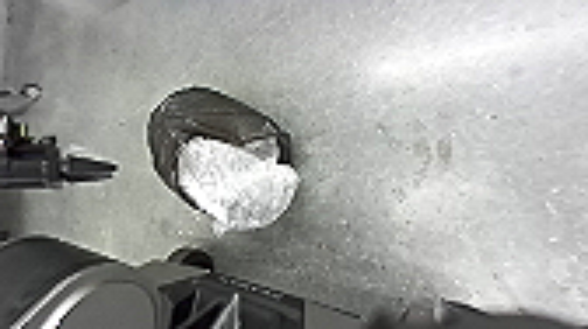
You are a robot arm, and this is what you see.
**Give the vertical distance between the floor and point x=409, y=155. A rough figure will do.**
~0 cm.

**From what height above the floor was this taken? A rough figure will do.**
~63 cm.

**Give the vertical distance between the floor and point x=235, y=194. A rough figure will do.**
~19 cm.

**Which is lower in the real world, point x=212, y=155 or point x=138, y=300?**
Point x=212, y=155.

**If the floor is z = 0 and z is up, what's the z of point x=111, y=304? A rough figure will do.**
~46 cm.

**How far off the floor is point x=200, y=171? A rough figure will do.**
~23 cm.

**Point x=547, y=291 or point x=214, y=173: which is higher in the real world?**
Point x=214, y=173.

